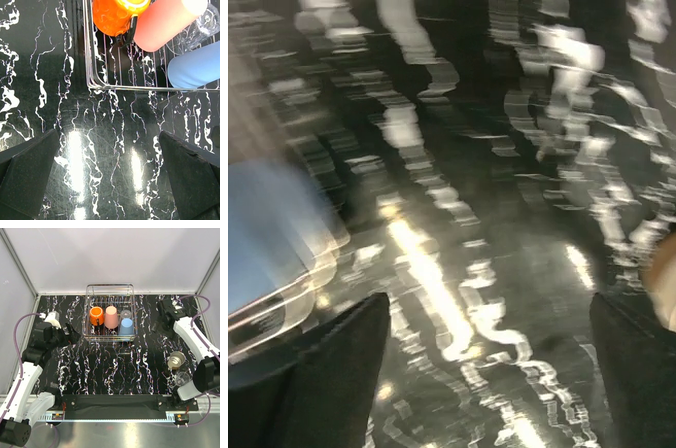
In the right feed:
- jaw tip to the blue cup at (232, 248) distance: 15 cm
